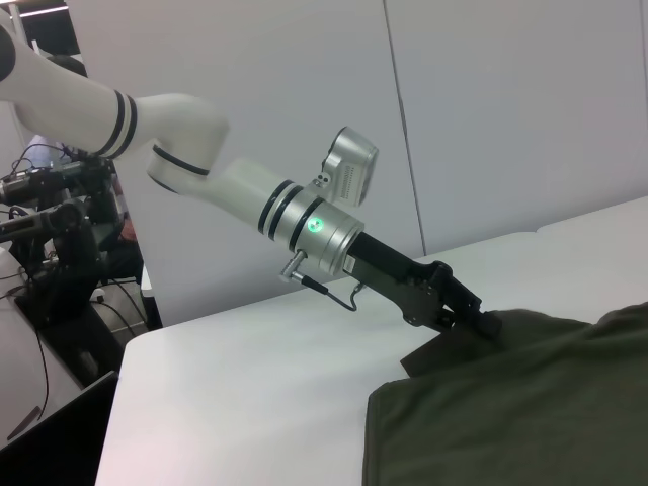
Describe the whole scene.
A white robot arm with black bands reaches in from the upper left, and its black gripper is at a dark green cloth on a white table. Pale panels stand behind the table, and dark equipment with cables can be seen on the left.
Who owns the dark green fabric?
Can't tell from the photo.
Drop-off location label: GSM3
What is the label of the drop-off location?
The drop-off location is labelled GSM3.
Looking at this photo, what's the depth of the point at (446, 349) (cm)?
57.1
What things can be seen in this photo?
A white robot arm with a black gripper, a dark green cloth, a white table, pale wall panels, and some dark equipment with cables.
